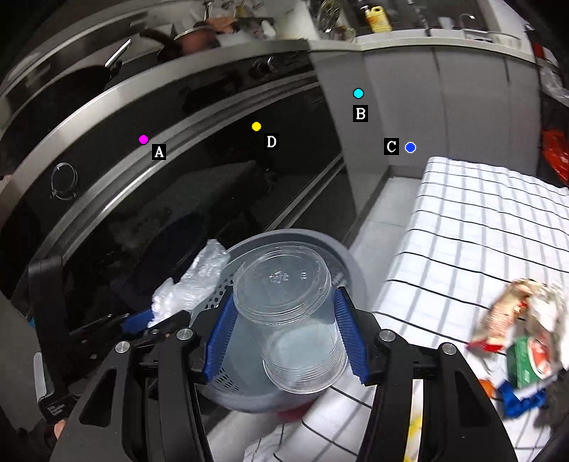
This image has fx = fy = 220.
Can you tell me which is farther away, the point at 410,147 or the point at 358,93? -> point at 410,147
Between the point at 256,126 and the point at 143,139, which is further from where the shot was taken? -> point at 256,126
